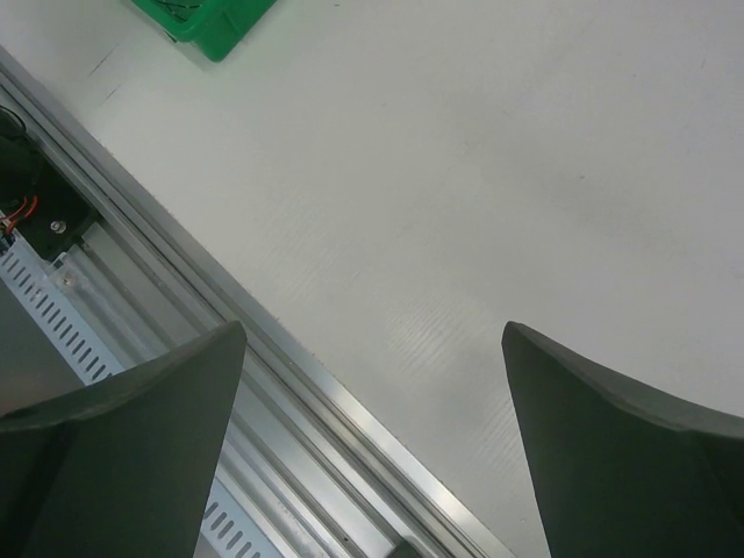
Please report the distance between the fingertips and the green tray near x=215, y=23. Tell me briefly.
The green tray near x=215, y=23 is located 0.399 metres from the end effector's fingertips.

